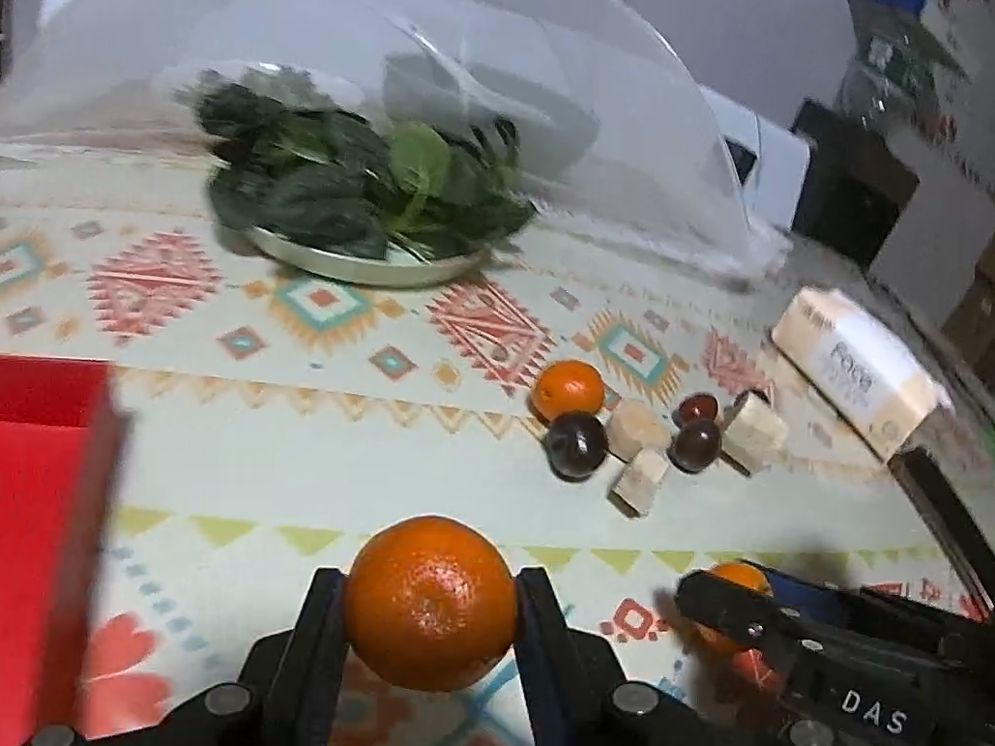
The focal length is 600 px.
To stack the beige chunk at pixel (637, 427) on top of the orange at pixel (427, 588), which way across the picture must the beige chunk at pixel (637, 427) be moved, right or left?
left
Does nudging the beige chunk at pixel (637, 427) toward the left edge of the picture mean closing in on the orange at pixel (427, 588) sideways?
yes
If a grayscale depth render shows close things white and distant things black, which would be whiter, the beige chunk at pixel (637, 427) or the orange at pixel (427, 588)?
the orange
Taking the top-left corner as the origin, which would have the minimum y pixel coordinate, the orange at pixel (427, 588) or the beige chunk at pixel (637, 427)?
the beige chunk
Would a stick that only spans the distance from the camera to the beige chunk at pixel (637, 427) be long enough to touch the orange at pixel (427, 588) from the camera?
yes
